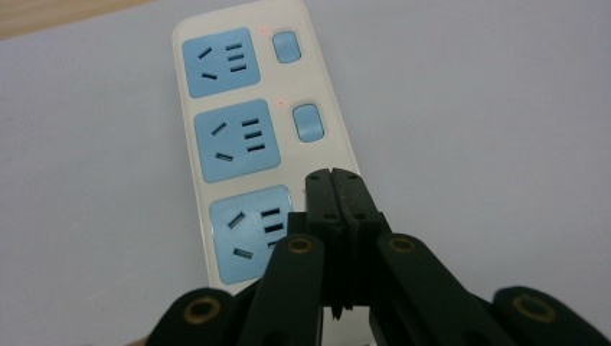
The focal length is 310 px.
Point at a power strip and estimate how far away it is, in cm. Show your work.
Pixel: (264, 123)
Endpoints: (191, 156), (344, 131)
Size in pixels = √((344 − 191)² + (156 − 131)²) = 155 px
Real size ≈ 6.9 cm
Distance from the camera = focal length × real size / size in pixels = 310 × 6.9 / 155 = 13.8 cm
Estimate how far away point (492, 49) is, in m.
0.181
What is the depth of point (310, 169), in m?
0.134
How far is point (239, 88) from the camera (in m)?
0.146
